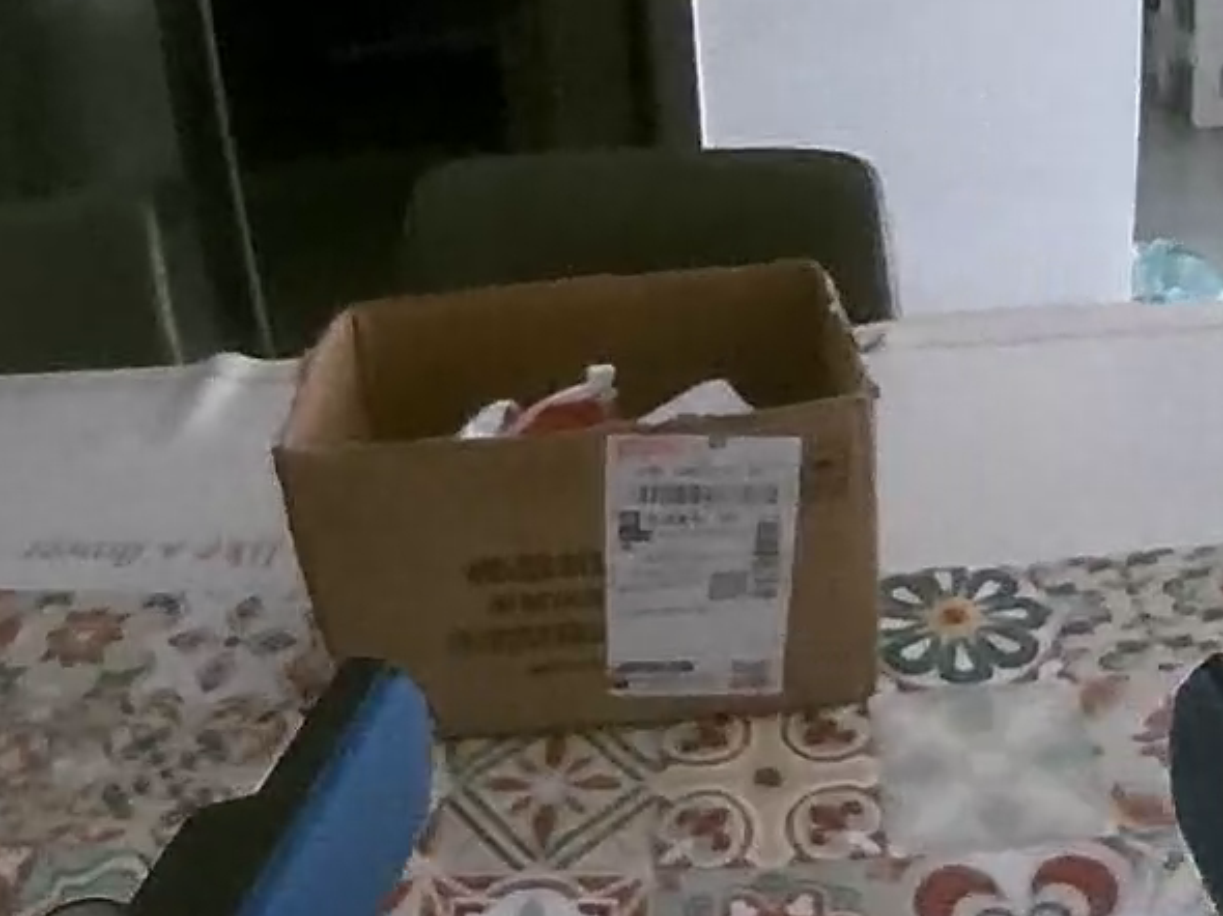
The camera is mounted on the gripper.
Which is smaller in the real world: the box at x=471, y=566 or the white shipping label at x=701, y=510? white shipping label
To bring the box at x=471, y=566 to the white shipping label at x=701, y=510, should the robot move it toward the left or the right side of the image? right
